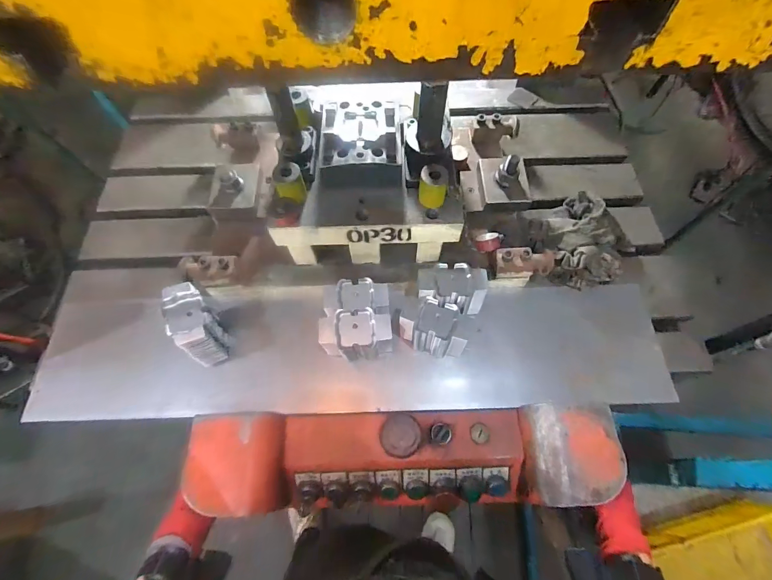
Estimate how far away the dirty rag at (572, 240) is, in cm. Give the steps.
Endpoints: (534, 272), (626, 234)
Actual span: about 17.7 cm
Apparent span = sqrt((626 - 534)^2 + (272 - 234)^2) = 100 px
Focal length: about 370 px
Distance = focal length * actual span / apparent span = 370 * 17.7 / 100 = 65.5 cm
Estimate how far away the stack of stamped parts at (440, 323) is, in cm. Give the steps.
Endpoints: (398, 326), (472, 326)
Actual span: about 11.4 cm
Apparent span = 472 - 398 = 74 px
Distance = focal length * actual span / apparent span = 370 * 11.4 / 74 = 57.0 cm
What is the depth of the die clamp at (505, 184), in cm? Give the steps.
Endpoints: (477, 181), (528, 181)
Actual span: about 9.0 cm
Apparent span = 528 - 477 = 51 px
Distance = focal length * actual span / apparent span = 370 * 9.0 / 51 = 65.3 cm
